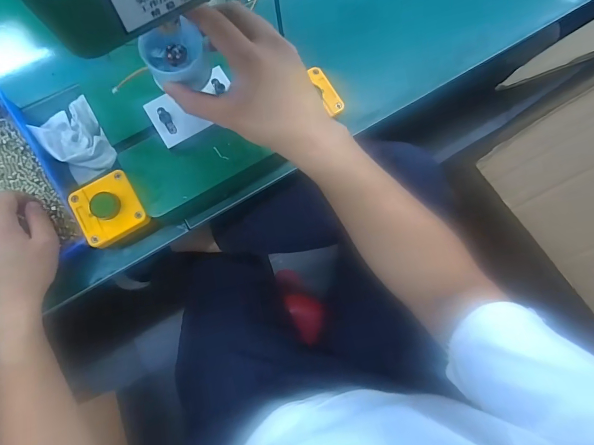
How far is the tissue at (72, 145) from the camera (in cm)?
46.0
